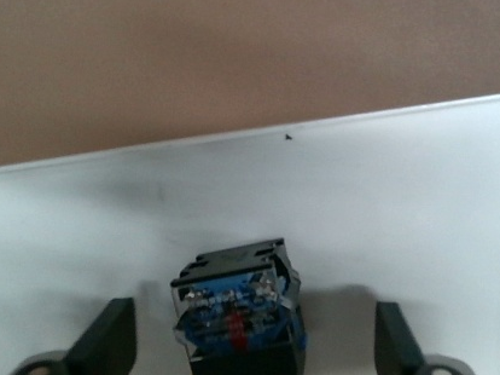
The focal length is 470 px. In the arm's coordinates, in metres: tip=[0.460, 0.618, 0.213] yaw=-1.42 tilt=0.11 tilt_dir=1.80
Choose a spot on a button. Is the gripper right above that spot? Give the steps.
Button: at (238, 318)
Going straight down, the gripper lands at: (258, 315)
Error right in the picture: about -0.003 m
Error up in the picture: about 0.008 m
Picture right, in the arm's axes = (cos(yaw), sin(yaw)) = (cos(-1.42), sin(-1.42)) = (0.150, -0.989)
Picture up, in the arm's axes = (-sin(yaw), cos(yaw)) = (0.989, 0.150)
Move = error right * picture right + error up * picture up = -0.003 * (0.150, -0.989) + 0.008 * (0.989, 0.150) = (0.007, 0.004) m
New position = tip + move = (0.460, 0.618) + (0.007, 0.004) = (0.467, 0.622) m
Length of the move = sqrt(0.007^2 + 0.004^2) = 0.008 m
Lined up (within 0.02 m)? 0.008 < 0.02, so yes
